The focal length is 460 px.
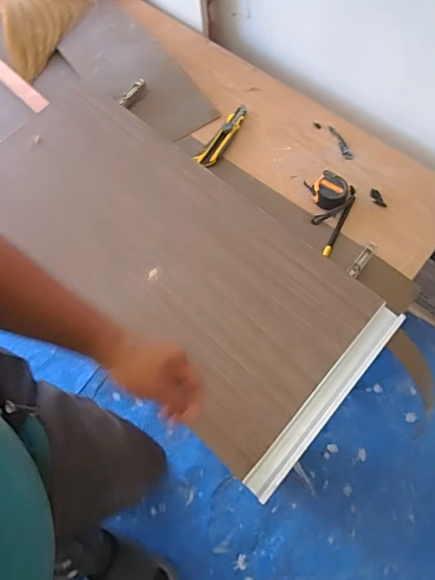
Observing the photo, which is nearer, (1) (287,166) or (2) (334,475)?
(1) (287,166)

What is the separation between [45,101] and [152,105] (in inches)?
8.81

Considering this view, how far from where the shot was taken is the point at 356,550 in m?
1.188

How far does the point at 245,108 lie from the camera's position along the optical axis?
0.887m

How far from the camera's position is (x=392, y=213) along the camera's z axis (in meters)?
0.789

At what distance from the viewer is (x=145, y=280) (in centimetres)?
73.9

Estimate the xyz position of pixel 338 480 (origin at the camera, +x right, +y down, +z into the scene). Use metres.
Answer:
(0.308, 0.474, 1.237)

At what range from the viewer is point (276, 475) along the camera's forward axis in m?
0.640

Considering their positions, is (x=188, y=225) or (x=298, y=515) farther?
(x=298, y=515)

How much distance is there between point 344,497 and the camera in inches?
48.31

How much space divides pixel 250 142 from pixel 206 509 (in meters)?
0.900

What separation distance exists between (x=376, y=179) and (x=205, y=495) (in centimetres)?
88.4

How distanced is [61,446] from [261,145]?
606 millimetres

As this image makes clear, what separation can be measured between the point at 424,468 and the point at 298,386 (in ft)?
2.532

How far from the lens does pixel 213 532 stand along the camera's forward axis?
119.9 cm

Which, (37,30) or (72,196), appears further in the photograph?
(37,30)

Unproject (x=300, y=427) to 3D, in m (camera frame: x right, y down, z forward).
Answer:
(0.113, 0.181, 0.651)

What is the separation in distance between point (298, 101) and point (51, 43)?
574 millimetres

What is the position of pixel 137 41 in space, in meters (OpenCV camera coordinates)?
(-0.180, -0.560, 0.960)

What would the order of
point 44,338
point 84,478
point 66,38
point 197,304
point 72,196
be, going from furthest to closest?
1. point 66,38
2. point 72,196
3. point 197,304
4. point 84,478
5. point 44,338

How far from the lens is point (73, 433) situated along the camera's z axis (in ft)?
1.875

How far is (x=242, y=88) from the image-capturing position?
0.922 m

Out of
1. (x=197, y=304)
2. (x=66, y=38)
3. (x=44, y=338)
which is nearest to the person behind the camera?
(x=44, y=338)
